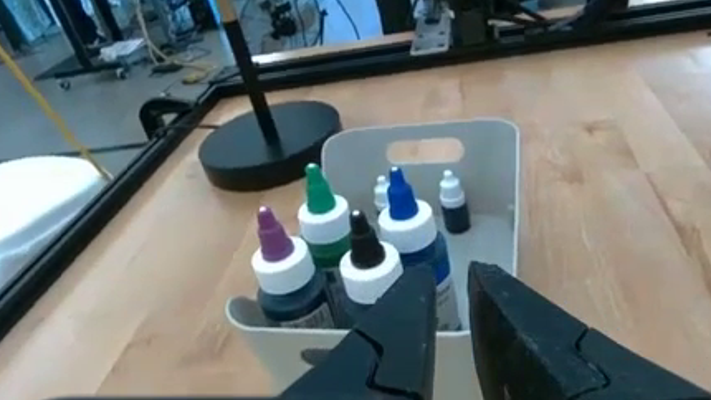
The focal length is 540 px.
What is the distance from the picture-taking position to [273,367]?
0.837 feet

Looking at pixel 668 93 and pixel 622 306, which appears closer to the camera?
pixel 622 306

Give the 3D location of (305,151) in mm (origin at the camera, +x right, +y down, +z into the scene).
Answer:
(-47, -47, 517)

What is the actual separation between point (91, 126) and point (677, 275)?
3394mm

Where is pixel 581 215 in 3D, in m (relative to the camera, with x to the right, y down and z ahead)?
(0.166, 0.012, 0.381)

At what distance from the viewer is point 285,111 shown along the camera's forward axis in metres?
0.60

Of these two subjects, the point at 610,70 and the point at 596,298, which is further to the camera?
the point at 610,70

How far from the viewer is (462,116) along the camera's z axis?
1.832ft

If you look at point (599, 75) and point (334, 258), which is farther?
point (599, 75)

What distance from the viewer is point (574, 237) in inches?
14.36

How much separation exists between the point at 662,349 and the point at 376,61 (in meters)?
0.52

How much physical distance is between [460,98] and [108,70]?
4163 mm

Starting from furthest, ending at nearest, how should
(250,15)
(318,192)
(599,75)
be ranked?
(250,15), (599,75), (318,192)

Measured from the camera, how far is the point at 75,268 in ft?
1.58

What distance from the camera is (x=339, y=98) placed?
67.4 centimetres

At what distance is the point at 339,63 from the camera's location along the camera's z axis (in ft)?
2.40

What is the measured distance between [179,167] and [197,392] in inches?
12.91

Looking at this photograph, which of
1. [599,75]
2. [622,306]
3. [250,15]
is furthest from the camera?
[250,15]

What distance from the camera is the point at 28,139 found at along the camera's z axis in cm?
330.5

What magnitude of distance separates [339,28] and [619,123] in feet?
9.70

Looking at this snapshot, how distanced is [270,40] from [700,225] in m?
3.32

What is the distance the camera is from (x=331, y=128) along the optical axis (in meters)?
0.54

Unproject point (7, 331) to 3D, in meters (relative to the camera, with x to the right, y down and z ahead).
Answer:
(-0.262, 0.099, 0.426)
